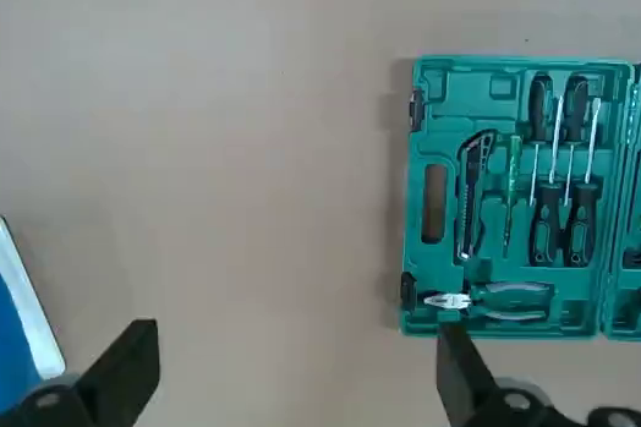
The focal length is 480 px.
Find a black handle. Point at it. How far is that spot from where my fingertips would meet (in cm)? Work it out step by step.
Where the fingertips would meet: at (301, 329), depth ~ 15.6 cm
Black handle: at (546, 226), depth ~ 58.8 cm
Ahead = object depth - fingertip depth = 58.8 - 15.6 = 43.2 cm
Right of the fingertips ~ 28.2 cm
Down from the fingertips ~ 1.3 cm
Distance = sqrt(ahead**2 + right**2 + down**2) = sqrt(43.2**2 + 28.2**2 + 1.3**2) = 51.6 cm
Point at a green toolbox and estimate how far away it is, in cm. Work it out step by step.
Location: (562, 192)
Edges: (557, 338), (564, 59)
Size in pixels = sqrt((564 - 557)**2 + (338 - 59)**2) = 279 px
Real size ~ 35.3 cm
Depth = focal length * real size / size in pixels = 480 * 35.3 / 279 = 60.7 cm
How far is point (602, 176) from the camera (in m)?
0.575
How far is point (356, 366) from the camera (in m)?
0.653
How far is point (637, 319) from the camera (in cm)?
60.9
